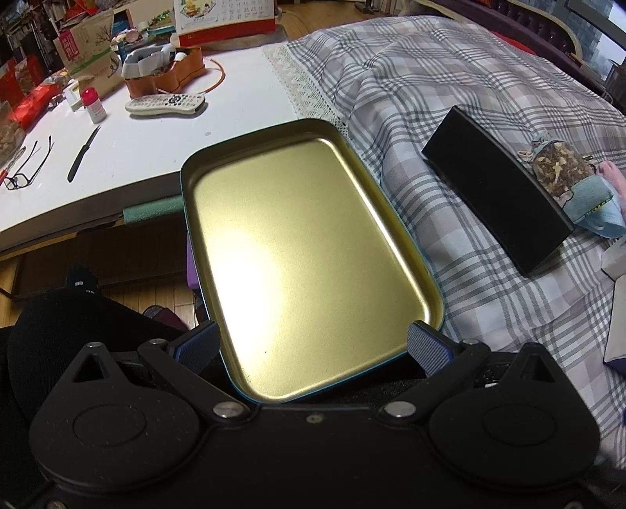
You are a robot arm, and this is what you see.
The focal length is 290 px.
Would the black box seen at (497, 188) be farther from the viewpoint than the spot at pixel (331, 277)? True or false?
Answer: false
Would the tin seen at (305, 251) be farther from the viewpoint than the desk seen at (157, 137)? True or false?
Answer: false
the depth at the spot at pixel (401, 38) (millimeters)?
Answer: I'd say 409 mm.
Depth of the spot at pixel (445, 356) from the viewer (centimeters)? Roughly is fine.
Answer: It's roughly 10 cm from the lens.
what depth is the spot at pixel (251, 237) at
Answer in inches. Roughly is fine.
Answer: I'd estimate 12 in.
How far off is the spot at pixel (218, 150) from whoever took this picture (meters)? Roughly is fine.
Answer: About 0.34 m.
